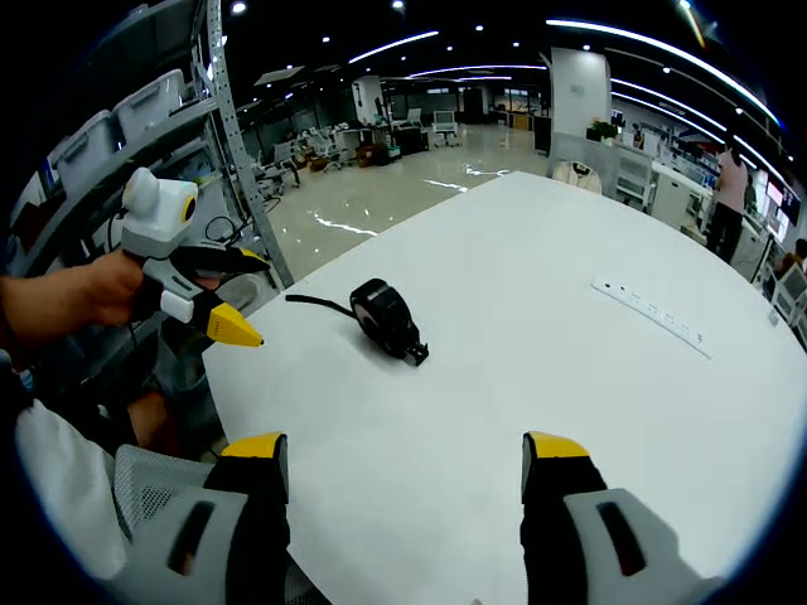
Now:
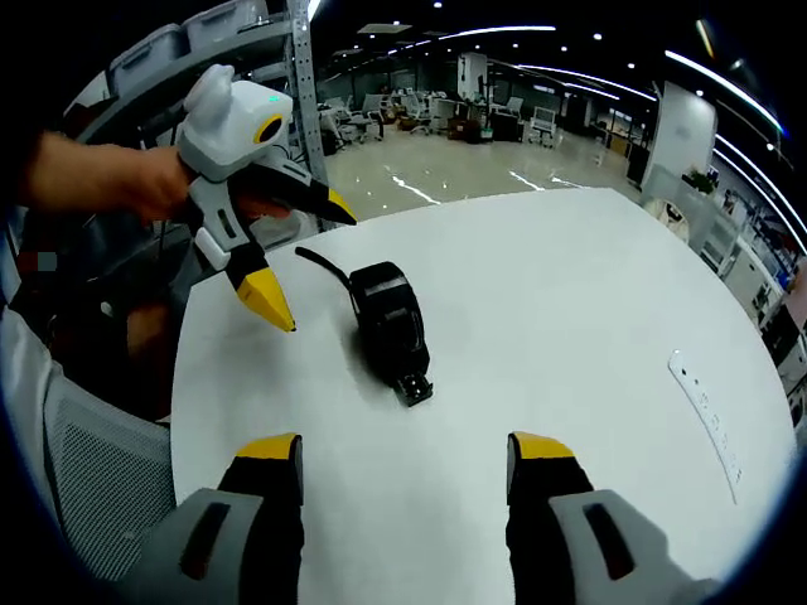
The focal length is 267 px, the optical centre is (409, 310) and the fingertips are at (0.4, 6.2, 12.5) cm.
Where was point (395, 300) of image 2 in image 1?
[388, 298]
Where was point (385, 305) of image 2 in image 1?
[384, 302]
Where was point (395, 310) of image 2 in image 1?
[391, 303]
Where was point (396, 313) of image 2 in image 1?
[392, 304]
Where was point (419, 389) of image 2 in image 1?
[419, 352]
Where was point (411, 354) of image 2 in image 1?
[407, 330]
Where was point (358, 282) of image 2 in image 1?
[359, 296]
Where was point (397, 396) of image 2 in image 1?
[407, 362]
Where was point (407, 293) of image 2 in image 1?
[393, 292]
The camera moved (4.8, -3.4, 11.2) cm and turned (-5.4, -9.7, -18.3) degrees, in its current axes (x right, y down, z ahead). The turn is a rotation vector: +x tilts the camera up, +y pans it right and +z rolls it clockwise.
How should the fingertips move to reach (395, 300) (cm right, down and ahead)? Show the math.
In image 1: (388, 298)
Lens distortion: small
Corrected for the turn = (388, 298) rotated by (5.4, 9.7, 18.3) degrees = (442, 274)
Parallax in x = 442 − 395 = 47 px
Pixels from centre = 442 − 409 = 33 px
Depth = (focal length × move right − pixels from centre × move ahead) ÷ parallax = (267 × 4.8 − 33 × 11.2) ÷ 47 = (1281.6 − 369.6) ÷ 47 = 912 ÷ 47 = 19.4 cm
Right of the camera = (x − centre x) × depth ÷ focal length = (395 − 409) × 19.4 ÷ 267 = -1.0 cm
Down from the camera = (y − centre y) × depth ÷ focal length = (300 − 310) × 19.4 ÷ 267 = -0.7 cm
Offset = (right, down, depth) − fingertips = (-1.0, -0.7, 19.4) − (0.4, 6.2, 12.5) = (-1.4, -6.9, 6.9) cm
Is that point where the fingertips would close? no
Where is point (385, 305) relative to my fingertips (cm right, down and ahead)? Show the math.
In image 1: (384, 302)
Lens distortion: small
Corrected for the turn = (384, 302) rotated by (5.4, 9.7, 18.3) degrees = (436, 277)
Parallax in x = 436 − 385 = 51 px
Pixels from centre = 436 − 409 = 27 px
Depth = (focal length × move right − pixels from centre × move ahead) ÷ parallax = (267 × 4.8 − 27 × 11.2) ÷ 51 = (1281.6 − 302.4) ÷ 51 = 979.2 ÷ 51 = 19.2 cm
Right of the camera = (x − centre x) × depth ÷ focal length = (385 − 409) × 19.2 ÷ 267 = -1.7 cm
Down from the camera = (y − centre y) × depth ÷ focal length = (305 − 310) × 19.2 ÷ 267 = -0.4 cm
Offset = (right, down, depth) − fingertips = (-1.7, -0.4, 19.2) − (0.4, 6.2, 12.5) = (-2.1, -6.6, 6.7) cm
Is that point where the fingertips would close? no
